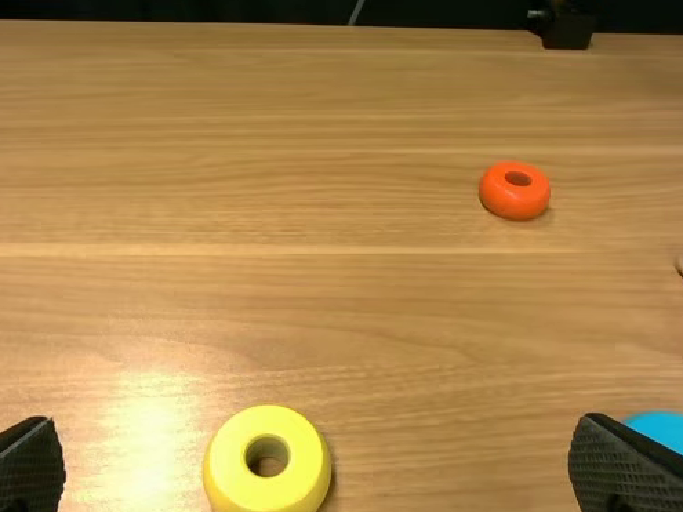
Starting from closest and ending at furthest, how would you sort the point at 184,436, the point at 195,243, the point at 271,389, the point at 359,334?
1. the point at 184,436
2. the point at 271,389
3. the point at 359,334
4. the point at 195,243

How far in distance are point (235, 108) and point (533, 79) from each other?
27.4cm

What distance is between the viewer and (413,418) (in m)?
0.236

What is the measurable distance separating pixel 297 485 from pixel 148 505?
60 millimetres

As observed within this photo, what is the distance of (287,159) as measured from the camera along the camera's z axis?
0.379 metres

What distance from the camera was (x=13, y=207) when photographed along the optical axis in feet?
1.052

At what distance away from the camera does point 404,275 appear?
0.989ft

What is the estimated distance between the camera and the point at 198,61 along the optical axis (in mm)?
489

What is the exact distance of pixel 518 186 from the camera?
1.113 feet

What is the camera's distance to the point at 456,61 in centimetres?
52.2

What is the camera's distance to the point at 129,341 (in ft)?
0.832

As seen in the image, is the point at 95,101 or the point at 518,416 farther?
the point at 95,101

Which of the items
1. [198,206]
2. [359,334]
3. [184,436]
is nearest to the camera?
[184,436]

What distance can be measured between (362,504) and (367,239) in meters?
0.157

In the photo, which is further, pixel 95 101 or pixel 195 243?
pixel 95 101

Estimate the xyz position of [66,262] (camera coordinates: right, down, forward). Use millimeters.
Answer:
(-152, 4, 289)

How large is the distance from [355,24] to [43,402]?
1.698ft

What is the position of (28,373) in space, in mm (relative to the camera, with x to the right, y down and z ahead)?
(-143, 53, 236)

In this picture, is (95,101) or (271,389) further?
(95,101)

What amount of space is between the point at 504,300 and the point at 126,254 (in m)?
0.209

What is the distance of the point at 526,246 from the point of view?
1.074 ft

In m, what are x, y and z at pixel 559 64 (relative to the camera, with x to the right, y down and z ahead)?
(0.211, -0.186, 0.534)

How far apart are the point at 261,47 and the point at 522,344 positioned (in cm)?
38.5
